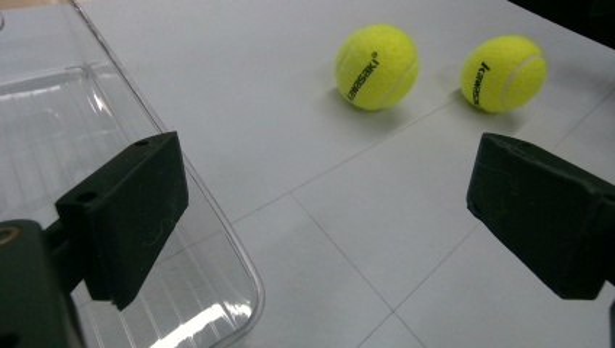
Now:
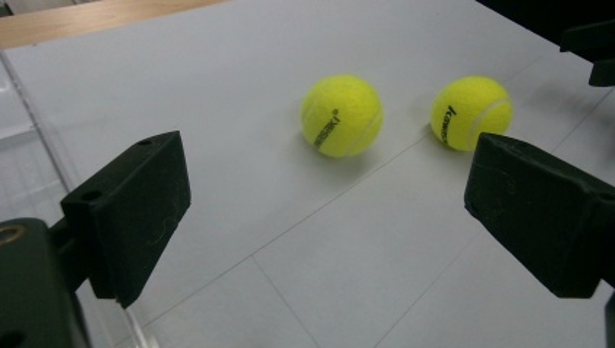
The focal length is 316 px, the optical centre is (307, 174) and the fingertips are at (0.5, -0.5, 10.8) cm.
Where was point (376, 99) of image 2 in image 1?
[413, 47]
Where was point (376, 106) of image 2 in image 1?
[414, 53]
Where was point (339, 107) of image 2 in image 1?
[378, 50]
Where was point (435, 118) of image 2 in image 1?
[467, 78]
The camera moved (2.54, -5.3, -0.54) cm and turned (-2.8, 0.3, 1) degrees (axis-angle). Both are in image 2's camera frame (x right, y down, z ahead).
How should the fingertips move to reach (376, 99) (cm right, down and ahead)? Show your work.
Same point in image 1: (413, 47)
Lens distortion: small
Without the rotation = (413, 47) rotated by (2.8, -0.3, -1) degrees = (411, 27)
Disparity in y = 27 - 99 = -72 px
Pixels from centre = 27 - 174 = -147 px
Depth = (focal length * move down - pixels from centre * move ahead) / disparity = (316 * (-5.3) - (-147) * (-0.54)) / (-72) = (-1674.8 - 79.38) / (-72) = -1754.18 / (-72) = 24.4 cm
Right of the camera = (x - centre x) * depth / focal length = (376 - 307) * 24.4 / 316 = 5.3 cm
Down from the camera = (y - centre y) * depth / focal length = (99 - 174) * 24.4 / 316 = -5.8 cm
Offset = (right, down, depth) - fingertips = (5.3, -5.8, 24.4) - (0.5, -0.5, 10.8) = (4.8, -5.3, 13.6) cm
Is that point where the fingertips would close? no
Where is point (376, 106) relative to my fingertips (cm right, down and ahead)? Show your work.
Same point in image 1: (414, 53)
Lens distortion: small
Without the rotation = (414, 53) rotated by (2.8, -0.3, -1) degrees = (412, 33)
Disparity in y = 33 - 106 = -73 px
Pixels from centre = 33 - 174 = -141 px
Depth = (focal length * move down - pixels from centre * move ahead) / disparity = (316 * (-5.3) - (-141) * (-0.54)) / (-73) = (-1674.8 - 76.14) / (-73) = -1750.94 / (-73) = 24.0 cm
Right of the camera = (x - centre x) * depth / focal length = (376 - 307) * 24.0 / 316 = 5.2 cm
Down from the camera = (y - centre y) * depth / focal length = (106 - 174) * 24.0 / 316 = -5.2 cm
Offset = (right, down, depth) - fingertips = (5.2, -5.2, 24.0) - (0.5, -0.5, 10.8) = (4.7, -4.7, 13.2) cm
Is that point where the fingertips would close? no
